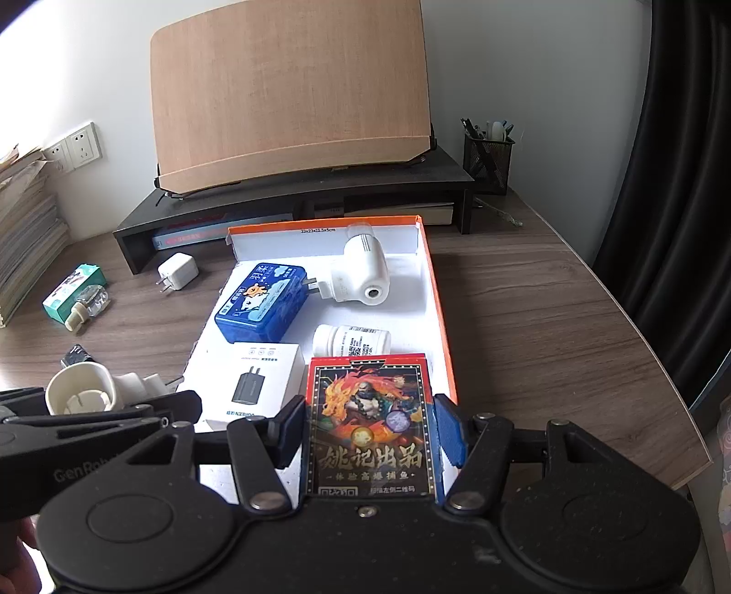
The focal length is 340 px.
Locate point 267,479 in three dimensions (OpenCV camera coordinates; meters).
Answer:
(-0.021, 0.033, 0.064)

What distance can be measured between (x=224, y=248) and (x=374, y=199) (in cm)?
22.1

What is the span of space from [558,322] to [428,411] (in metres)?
0.241

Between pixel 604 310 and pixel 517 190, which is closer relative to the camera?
pixel 604 310

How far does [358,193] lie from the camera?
0.386 metres

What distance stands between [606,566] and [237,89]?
52.0 centimetres

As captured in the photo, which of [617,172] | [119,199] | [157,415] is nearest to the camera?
[157,415]

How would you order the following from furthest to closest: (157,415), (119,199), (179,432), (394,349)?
1. (119,199)
2. (394,349)
3. (157,415)
4. (179,432)

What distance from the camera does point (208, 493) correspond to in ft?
0.177

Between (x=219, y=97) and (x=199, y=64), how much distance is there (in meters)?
0.065

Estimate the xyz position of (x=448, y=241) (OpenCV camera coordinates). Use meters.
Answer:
(0.102, -0.100, 0.420)

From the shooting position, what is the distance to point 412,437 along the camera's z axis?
124mm

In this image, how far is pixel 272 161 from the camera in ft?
1.309

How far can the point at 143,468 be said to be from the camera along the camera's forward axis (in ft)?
0.188

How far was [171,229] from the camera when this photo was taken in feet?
1.451

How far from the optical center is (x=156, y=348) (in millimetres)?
310

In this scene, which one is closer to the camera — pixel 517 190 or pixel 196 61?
pixel 196 61

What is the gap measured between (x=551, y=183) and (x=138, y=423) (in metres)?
0.763

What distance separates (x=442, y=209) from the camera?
43.0cm

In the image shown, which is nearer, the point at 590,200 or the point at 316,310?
the point at 316,310

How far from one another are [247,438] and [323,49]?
463 millimetres

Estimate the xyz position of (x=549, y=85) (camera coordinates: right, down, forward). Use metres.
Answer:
(0.341, -0.442, 0.461)

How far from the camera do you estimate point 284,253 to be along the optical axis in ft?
1.312
